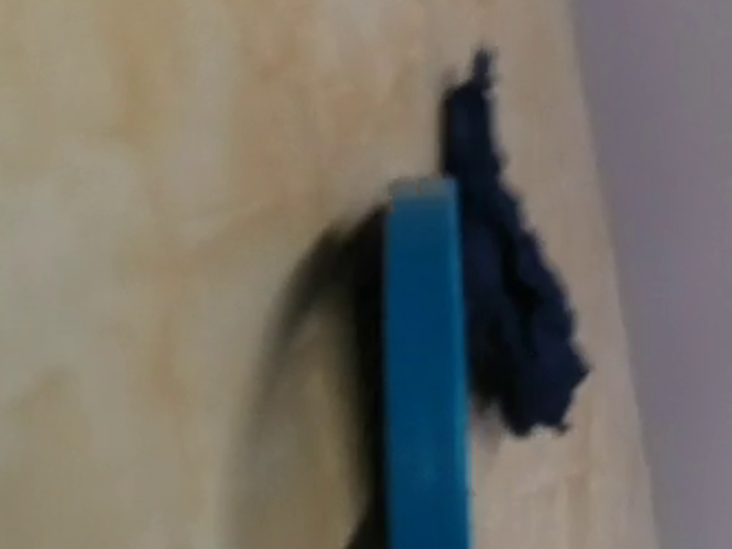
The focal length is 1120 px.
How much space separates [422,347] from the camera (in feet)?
0.393

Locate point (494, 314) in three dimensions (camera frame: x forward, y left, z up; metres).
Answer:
(0.196, -0.023, -0.007)

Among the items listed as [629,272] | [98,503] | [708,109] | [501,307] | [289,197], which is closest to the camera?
[98,503]

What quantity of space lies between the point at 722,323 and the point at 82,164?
1.135 ft

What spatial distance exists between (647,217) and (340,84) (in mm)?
261

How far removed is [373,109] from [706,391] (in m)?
0.289

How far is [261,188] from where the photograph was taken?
13.6 cm

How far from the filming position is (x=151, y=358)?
11.1cm

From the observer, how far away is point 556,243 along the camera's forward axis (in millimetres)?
283

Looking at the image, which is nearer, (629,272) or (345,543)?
(345,543)

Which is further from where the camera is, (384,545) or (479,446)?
(479,446)

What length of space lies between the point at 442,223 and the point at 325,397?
0.031 m

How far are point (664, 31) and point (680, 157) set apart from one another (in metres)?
0.046

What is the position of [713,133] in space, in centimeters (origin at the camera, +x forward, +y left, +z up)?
(38.3, -12.2, 5.0)

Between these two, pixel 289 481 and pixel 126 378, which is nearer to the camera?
pixel 126 378

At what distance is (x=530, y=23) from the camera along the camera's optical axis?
281 millimetres

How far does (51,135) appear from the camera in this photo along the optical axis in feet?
0.326

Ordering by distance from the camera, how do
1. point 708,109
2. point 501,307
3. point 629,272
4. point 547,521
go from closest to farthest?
point 501,307 → point 547,521 → point 708,109 → point 629,272

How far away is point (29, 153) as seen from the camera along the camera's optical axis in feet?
0.316

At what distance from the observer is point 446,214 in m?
0.134

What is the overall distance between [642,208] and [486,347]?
0.220 metres

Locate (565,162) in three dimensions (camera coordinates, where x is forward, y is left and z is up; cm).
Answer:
(30.3, -5.4, 3.1)

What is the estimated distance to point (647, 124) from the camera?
0.388m
